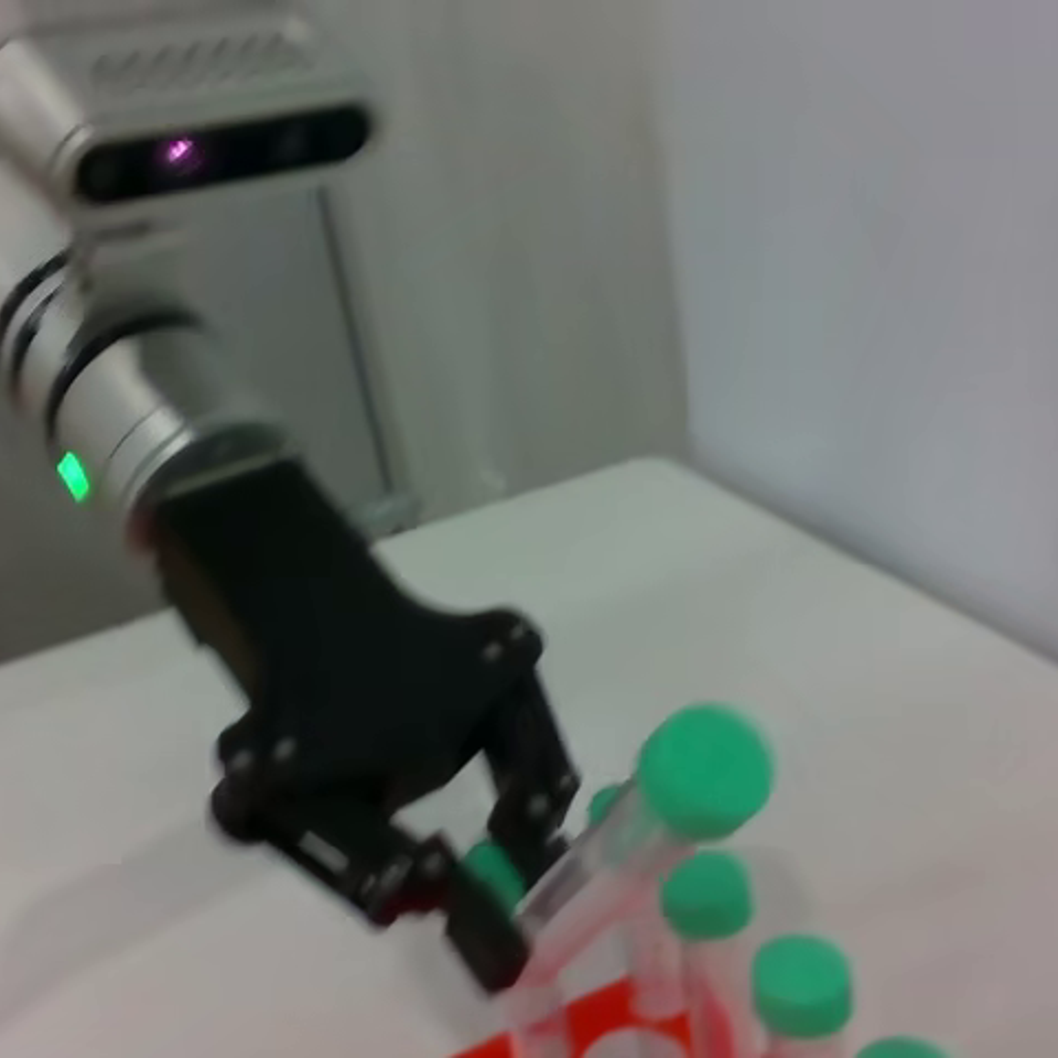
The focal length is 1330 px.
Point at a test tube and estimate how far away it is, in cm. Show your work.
Position in the image: (801, 975)
Opposite edges: (754, 997), (851, 997)
Size in the image = 851 - 754 = 97 px
Real size ~ 2.0 cm
Depth = focal length * real size / size in the image = 1330 * 2.0 / 97 = 27.4 cm
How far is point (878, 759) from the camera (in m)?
0.560
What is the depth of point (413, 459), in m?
2.015
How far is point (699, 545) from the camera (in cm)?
76.2
